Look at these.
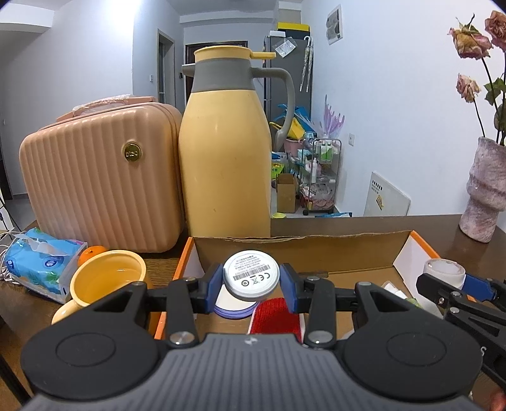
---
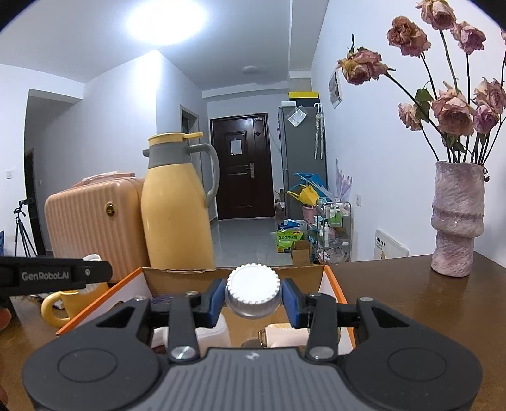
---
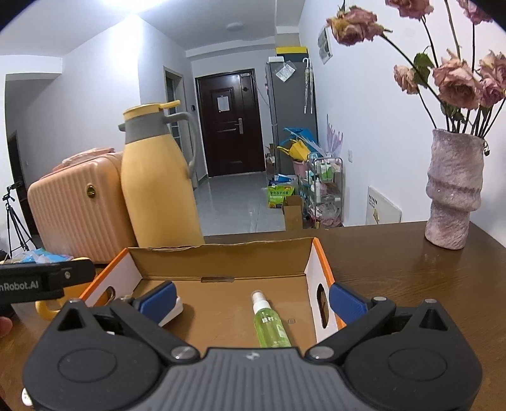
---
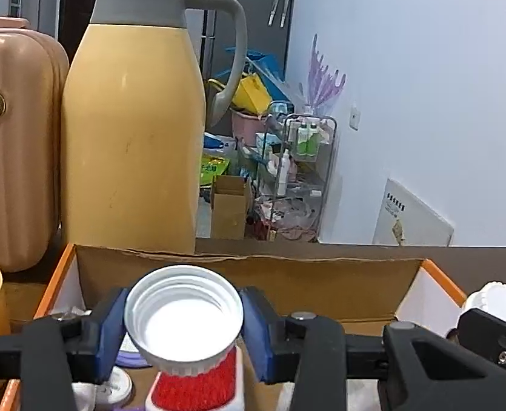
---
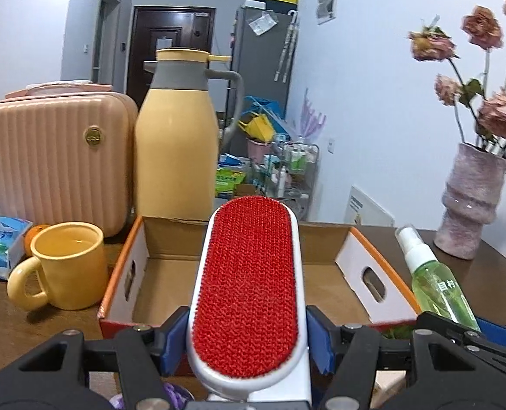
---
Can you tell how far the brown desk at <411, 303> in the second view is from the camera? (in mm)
321

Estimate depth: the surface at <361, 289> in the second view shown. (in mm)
398

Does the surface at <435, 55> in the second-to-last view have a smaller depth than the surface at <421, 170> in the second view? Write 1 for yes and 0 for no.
0

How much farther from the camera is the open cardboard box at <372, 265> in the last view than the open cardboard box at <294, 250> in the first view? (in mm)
113

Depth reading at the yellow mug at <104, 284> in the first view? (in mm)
244

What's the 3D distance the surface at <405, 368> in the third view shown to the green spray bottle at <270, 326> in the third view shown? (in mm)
225

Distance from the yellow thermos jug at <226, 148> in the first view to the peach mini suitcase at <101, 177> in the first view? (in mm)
186

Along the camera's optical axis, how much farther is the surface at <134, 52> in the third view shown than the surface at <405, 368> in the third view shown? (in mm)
1836

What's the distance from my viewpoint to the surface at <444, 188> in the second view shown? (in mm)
355

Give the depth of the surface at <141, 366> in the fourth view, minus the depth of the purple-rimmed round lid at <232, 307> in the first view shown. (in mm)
56

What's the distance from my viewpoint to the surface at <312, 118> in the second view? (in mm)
2672

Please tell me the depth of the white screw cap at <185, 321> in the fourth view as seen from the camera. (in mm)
140

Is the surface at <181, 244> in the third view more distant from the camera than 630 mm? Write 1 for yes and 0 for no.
0

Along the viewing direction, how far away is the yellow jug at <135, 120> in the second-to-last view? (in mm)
368

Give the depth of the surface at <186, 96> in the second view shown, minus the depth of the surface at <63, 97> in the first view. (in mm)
1379

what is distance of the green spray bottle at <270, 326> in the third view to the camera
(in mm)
253

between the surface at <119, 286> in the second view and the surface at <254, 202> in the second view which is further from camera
surface at <254, 202> in the second view

